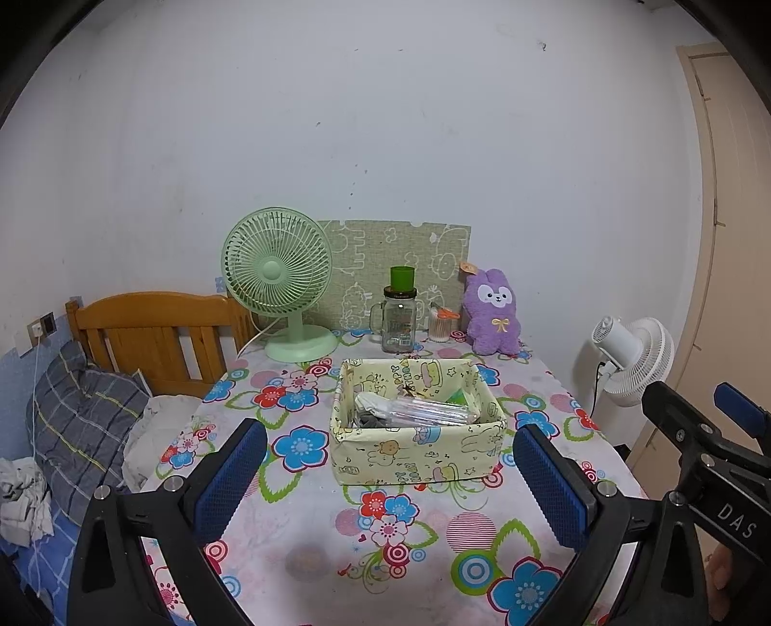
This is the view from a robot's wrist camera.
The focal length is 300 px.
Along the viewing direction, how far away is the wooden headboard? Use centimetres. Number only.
72.7
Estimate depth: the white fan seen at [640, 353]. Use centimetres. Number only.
62.7
